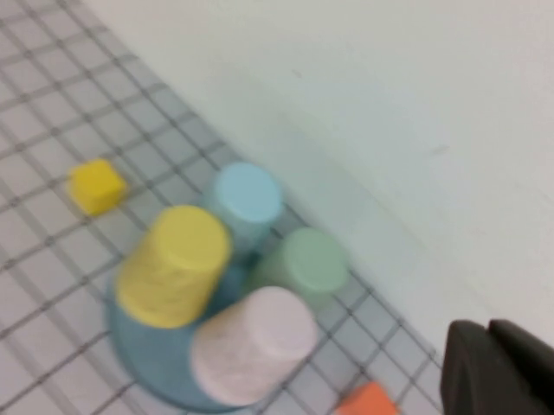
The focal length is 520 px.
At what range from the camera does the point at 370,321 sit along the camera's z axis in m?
0.61

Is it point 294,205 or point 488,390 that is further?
point 294,205

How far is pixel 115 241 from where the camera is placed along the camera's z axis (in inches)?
20.66

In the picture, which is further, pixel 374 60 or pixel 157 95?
pixel 157 95

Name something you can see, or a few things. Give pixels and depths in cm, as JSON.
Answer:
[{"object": "stand", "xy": [143, 350], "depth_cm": 47.9}, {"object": "pink cup", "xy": [252, 347], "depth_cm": 37.5}]

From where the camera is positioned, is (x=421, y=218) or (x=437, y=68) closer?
(x=437, y=68)

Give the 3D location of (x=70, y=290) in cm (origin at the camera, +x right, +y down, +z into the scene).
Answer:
(-18.2, 7.0, 48.2)

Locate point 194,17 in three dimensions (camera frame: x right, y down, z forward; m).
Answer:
(-0.083, -0.215, 0.575)

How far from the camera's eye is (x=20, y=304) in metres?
0.46

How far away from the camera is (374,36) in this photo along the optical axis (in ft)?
1.52

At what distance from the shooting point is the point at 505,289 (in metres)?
0.52

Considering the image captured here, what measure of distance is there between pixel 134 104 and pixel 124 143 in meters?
0.06

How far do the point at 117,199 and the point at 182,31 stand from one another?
0.685 ft

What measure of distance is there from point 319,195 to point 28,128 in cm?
32.2

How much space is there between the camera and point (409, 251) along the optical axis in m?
0.56

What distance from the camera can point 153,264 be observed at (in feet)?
1.29

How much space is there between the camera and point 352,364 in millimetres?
569

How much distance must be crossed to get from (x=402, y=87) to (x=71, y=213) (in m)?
0.34
